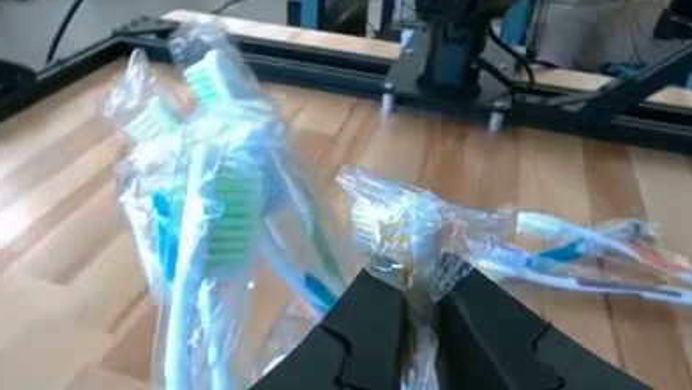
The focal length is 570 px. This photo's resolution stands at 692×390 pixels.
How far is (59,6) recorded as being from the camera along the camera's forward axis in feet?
11.20

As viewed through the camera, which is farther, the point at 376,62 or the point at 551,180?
the point at 376,62

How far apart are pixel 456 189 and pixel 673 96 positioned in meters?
0.33

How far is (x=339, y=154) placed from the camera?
49.5cm

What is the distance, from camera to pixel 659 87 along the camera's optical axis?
0.50 metres

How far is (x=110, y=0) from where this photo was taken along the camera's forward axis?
3.36 meters

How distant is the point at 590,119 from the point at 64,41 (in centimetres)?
293.1

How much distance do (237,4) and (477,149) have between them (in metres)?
3.17

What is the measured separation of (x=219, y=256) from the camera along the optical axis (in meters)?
0.14

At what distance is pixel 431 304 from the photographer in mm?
92

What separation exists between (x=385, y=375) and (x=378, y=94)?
536mm

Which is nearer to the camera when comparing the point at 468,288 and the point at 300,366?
the point at 300,366

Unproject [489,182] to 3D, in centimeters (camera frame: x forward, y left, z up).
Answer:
(46.8, -11.9, 1.0)

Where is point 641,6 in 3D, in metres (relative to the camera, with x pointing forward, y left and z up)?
(1.725, -0.913, 0.583)

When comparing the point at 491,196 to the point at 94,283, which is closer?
the point at 94,283

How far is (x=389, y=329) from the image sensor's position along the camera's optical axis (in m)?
0.07

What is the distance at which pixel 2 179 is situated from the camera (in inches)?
17.23

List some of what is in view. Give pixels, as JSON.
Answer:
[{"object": "wrapped toothbrush", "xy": [399, 249]}]
